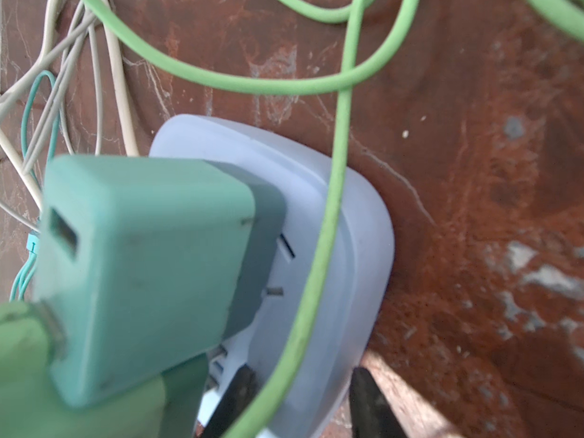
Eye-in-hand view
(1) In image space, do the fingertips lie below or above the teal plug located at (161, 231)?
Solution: below
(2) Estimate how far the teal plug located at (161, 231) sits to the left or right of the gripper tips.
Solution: left by 2.3 centimetres
